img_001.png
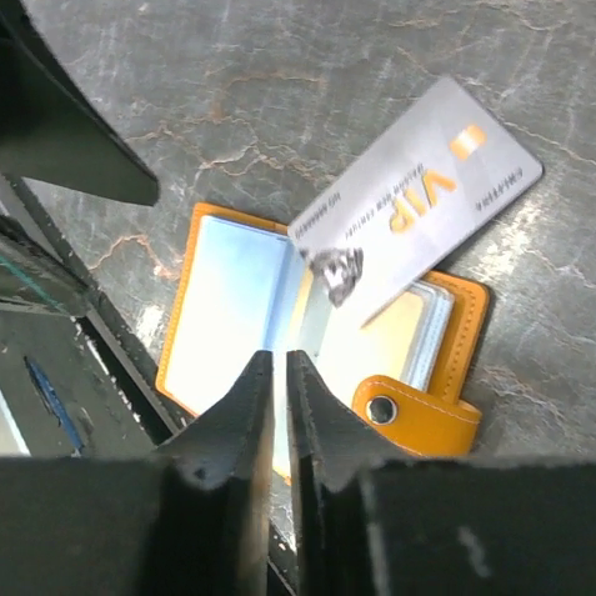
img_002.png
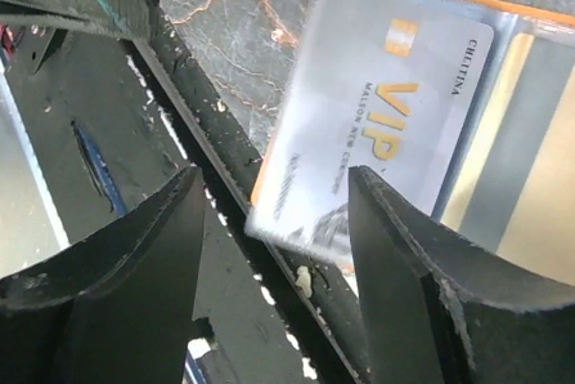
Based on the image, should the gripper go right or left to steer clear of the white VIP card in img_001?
Left.

